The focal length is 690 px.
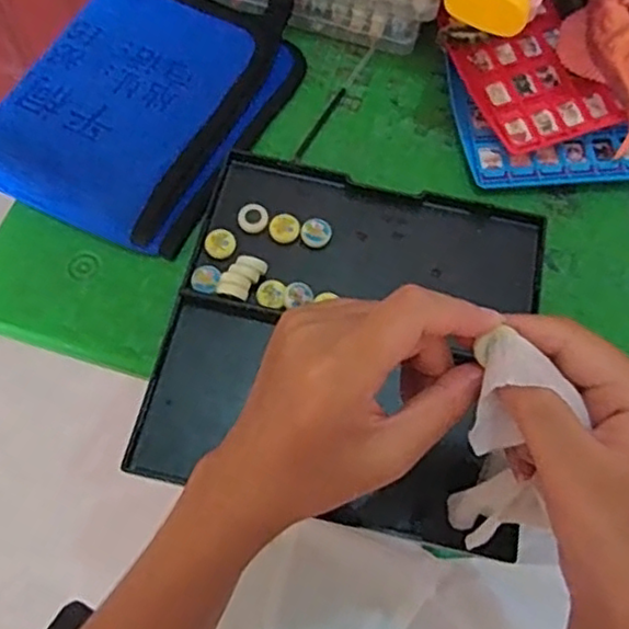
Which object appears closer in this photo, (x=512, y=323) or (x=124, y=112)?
(x=512, y=323)

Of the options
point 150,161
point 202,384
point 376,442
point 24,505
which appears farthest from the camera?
point 24,505

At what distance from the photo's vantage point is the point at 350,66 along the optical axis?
478 mm

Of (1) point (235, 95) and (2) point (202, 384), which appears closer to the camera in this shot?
(2) point (202, 384)

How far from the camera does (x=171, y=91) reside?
17.55 inches

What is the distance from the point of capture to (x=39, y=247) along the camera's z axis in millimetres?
412

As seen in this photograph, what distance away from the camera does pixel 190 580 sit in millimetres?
286

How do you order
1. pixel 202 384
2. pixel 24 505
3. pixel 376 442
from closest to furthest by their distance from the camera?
1. pixel 376 442
2. pixel 202 384
3. pixel 24 505

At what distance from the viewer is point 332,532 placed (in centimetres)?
49.3

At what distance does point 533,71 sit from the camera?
0.46 meters

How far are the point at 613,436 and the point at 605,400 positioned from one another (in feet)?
0.04

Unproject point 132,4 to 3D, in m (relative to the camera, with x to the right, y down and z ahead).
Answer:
(-0.128, -0.216, 0.473)

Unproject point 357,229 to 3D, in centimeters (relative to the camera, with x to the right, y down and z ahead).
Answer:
(2.6, -5.2, 41.9)

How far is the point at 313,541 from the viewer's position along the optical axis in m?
0.49

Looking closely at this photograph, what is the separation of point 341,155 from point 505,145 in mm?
108

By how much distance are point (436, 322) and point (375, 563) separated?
0.30 meters

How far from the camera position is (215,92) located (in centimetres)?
44.5

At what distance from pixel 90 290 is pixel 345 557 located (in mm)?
249

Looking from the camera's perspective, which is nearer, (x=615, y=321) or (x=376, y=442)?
(x=376, y=442)

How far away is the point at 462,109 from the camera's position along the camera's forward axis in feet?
1.50

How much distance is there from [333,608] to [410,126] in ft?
1.06

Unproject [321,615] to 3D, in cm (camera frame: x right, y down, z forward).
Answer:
(0.5, 19.6, 46.8)

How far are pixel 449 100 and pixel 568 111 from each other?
0.08 meters
